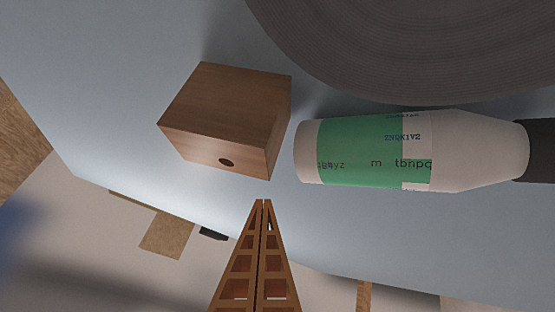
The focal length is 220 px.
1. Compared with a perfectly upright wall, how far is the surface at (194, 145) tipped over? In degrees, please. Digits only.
90
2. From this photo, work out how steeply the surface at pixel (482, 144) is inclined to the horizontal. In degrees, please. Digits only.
66
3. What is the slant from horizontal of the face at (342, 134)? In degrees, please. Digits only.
80
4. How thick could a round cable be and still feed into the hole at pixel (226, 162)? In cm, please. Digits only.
1.0
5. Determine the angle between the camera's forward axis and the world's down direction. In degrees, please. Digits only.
61
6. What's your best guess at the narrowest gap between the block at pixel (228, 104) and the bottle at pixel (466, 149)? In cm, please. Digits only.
0.9
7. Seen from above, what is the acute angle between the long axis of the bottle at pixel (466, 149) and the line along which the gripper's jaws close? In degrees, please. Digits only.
23
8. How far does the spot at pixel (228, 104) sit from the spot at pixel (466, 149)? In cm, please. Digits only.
11.7
